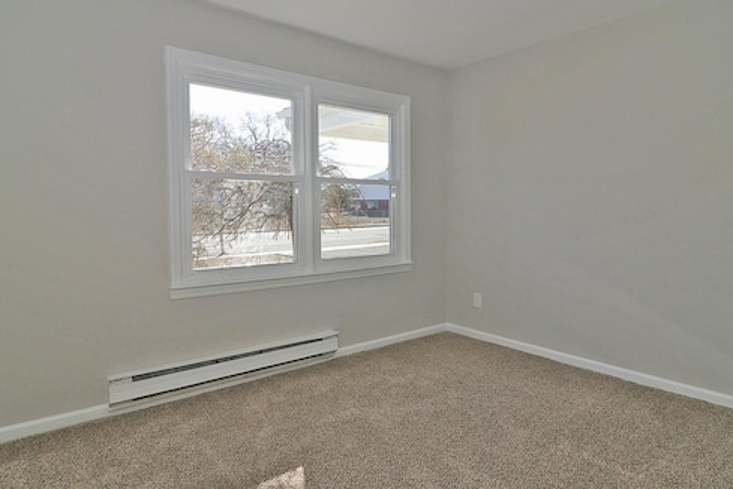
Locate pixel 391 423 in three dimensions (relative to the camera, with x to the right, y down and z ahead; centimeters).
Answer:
(14, 97, 249)

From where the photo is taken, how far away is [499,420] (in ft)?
8.32

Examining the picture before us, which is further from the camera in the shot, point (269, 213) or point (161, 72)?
point (269, 213)

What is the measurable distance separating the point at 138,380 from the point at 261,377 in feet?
2.59

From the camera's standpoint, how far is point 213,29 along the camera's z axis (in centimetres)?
280

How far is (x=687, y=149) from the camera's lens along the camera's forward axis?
278cm

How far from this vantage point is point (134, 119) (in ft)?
8.38

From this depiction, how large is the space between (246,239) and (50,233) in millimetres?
1110

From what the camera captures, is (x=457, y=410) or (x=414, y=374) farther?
(x=414, y=374)

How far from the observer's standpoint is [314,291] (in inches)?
134

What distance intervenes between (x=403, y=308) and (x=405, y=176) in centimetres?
116

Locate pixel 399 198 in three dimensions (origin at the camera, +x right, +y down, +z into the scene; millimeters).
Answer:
(289, -408, 3973)

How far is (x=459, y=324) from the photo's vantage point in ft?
14.0

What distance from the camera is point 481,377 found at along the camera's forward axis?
10.4 feet

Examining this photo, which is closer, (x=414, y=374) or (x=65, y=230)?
(x=65, y=230)

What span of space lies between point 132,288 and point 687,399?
338cm

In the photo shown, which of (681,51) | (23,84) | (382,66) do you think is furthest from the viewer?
(382,66)

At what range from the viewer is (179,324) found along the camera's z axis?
2791 millimetres

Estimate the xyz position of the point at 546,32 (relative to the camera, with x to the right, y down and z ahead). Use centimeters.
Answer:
(130, -154, 323)

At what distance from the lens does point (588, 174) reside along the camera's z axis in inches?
129

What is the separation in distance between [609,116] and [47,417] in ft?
12.8

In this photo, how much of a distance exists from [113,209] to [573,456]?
8.86 feet

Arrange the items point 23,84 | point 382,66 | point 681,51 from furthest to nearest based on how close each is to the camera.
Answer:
point 382,66 > point 681,51 > point 23,84
